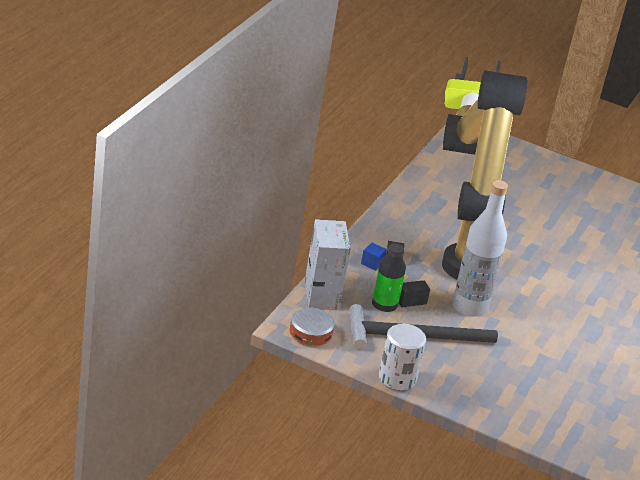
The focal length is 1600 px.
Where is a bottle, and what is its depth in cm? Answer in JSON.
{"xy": [389, 279], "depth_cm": 318.2}
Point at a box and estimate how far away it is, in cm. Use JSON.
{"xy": [327, 264], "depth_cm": 314.1}
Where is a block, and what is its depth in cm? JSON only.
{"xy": [414, 293], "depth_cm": 323.8}
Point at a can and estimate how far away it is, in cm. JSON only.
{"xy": [402, 356], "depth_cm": 298.4}
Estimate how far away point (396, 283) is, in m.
3.190
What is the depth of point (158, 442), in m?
3.914
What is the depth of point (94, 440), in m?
3.534
